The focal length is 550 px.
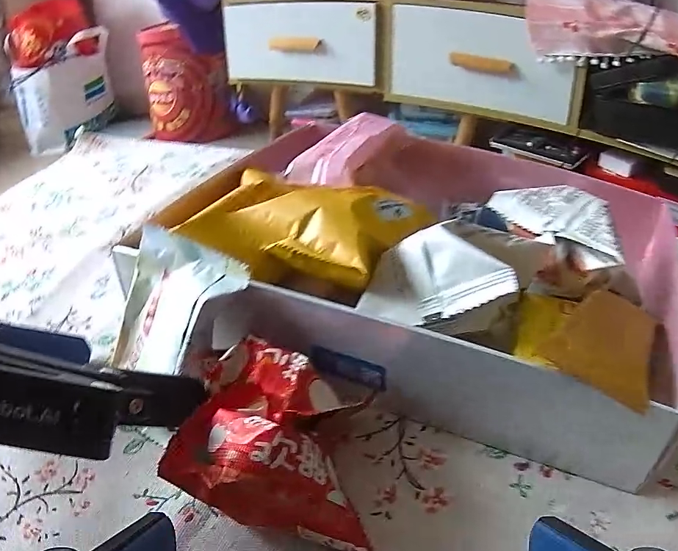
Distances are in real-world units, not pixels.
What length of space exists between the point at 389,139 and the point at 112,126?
1596mm

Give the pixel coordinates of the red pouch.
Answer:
[268,458]

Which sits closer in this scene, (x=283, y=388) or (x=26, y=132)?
(x=283, y=388)

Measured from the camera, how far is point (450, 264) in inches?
8.26

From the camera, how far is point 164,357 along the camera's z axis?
0.679 ft

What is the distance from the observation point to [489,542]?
162 mm

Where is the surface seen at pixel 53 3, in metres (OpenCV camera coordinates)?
(-0.866, -0.893, 1.380)

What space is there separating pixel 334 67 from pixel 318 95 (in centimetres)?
15.7

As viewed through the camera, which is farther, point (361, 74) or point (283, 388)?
point (361, 74)

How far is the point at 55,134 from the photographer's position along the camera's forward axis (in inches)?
61.06

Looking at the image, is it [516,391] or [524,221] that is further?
[524,221]

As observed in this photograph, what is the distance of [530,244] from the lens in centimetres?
23.5

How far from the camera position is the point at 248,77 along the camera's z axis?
1.205m

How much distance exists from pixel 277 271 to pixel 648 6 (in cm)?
102.0

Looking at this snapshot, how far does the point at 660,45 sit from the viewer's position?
798 mm

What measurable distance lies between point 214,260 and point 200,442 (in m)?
0.076

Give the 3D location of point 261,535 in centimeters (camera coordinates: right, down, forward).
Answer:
(-2.7, 8.6, 16.6)

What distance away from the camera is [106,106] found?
1637mm
